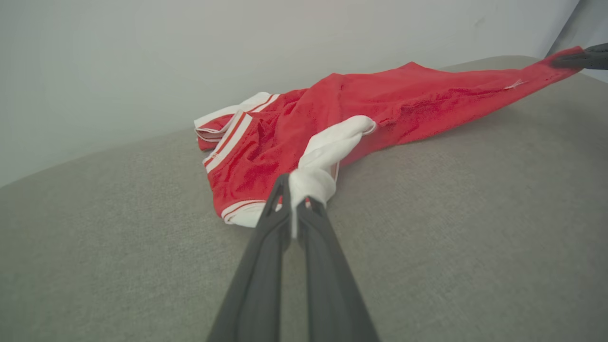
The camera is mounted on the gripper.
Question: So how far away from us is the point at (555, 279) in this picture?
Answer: 7 inches from the camera.

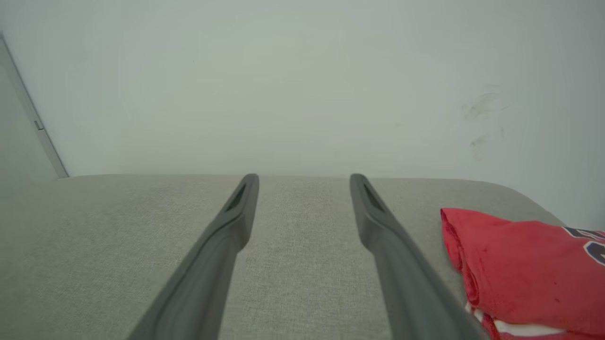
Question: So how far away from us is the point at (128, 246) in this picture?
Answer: 12 inches from the camera.

